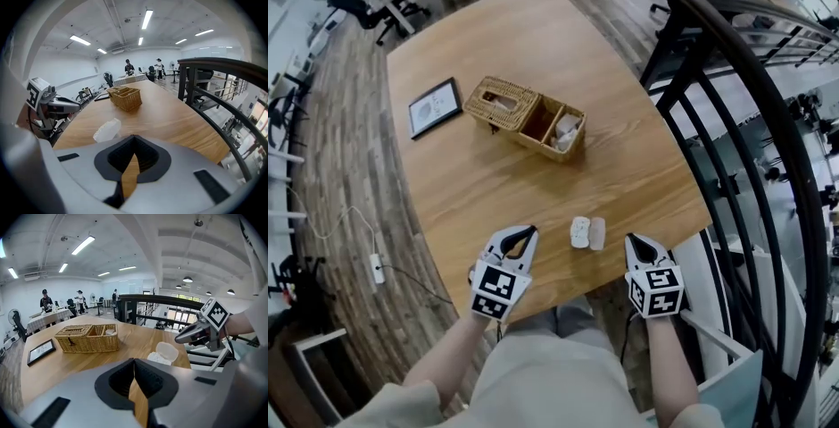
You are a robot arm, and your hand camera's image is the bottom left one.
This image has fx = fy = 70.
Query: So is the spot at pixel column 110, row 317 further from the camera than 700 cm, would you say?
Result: No
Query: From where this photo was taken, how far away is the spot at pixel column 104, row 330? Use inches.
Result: Around 13 in
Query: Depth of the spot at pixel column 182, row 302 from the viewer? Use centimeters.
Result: Around 58 cm
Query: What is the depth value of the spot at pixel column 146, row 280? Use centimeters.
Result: Around 481 cm
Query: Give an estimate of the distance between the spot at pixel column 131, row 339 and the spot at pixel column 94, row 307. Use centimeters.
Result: Around 724 cm
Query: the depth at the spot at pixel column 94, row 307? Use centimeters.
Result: Around 626 cm
